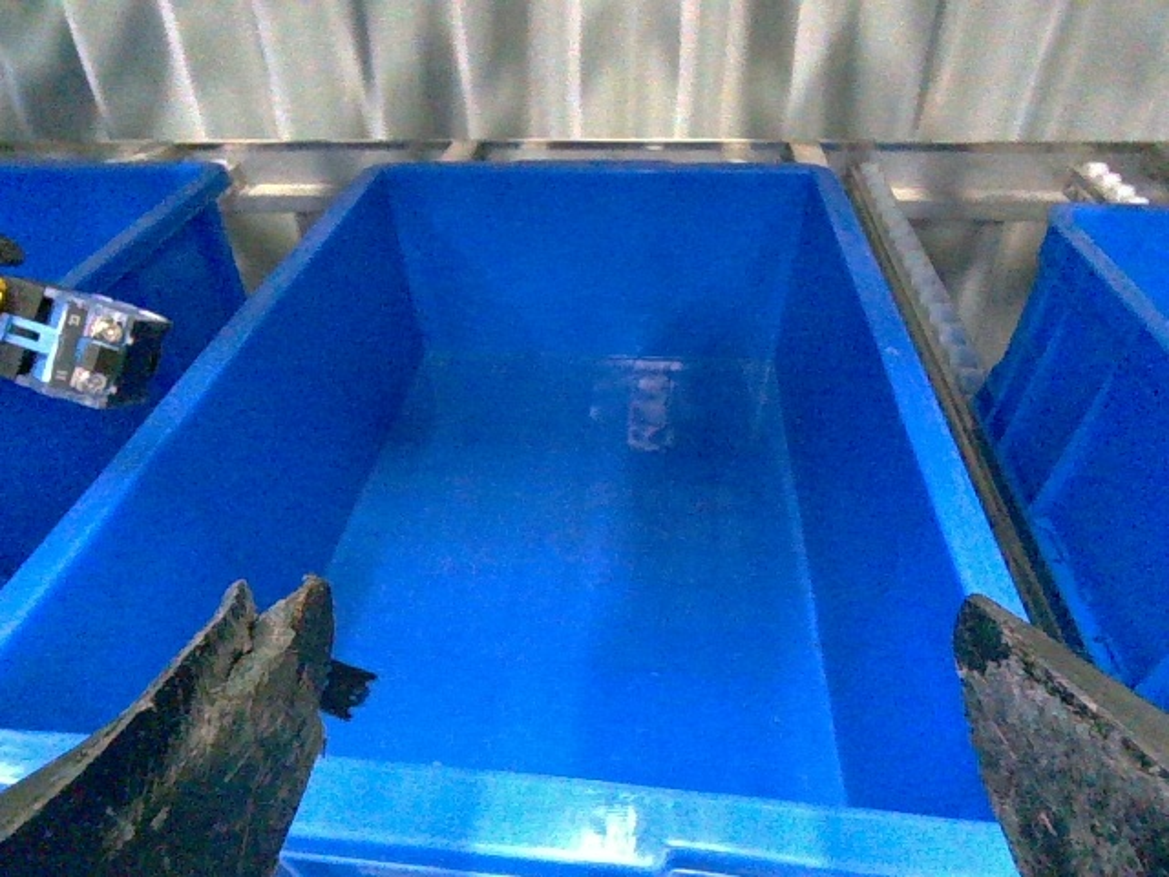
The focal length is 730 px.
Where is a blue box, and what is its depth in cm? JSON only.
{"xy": [594, 428], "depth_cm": 59.3}
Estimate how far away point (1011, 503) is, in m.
0.434
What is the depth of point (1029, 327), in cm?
47.3
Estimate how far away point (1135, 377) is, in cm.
37.3
